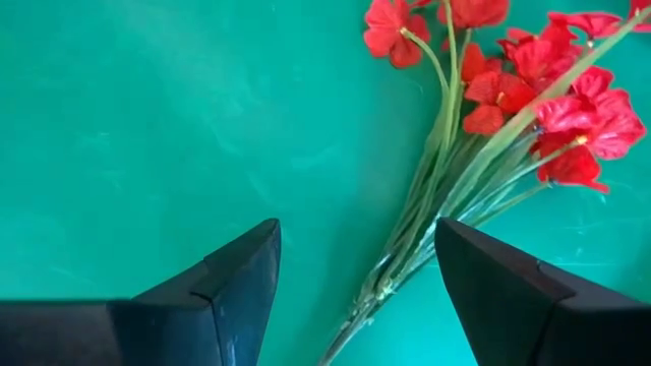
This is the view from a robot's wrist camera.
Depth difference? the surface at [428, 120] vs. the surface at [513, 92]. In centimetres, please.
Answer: 3
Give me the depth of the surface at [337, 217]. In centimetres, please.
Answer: 17
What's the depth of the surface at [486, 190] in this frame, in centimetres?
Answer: 16
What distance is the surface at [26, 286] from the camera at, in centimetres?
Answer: 17
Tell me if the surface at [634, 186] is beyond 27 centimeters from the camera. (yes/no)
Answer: no
